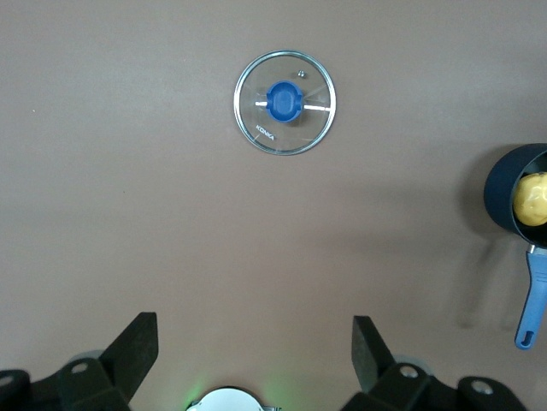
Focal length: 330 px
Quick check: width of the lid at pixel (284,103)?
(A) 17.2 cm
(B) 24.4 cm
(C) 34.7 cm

A

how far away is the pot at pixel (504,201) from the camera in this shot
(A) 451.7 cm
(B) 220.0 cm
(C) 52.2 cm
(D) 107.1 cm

C

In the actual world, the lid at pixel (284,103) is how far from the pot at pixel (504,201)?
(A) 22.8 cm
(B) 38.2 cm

B

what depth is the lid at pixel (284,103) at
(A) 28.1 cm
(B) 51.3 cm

B

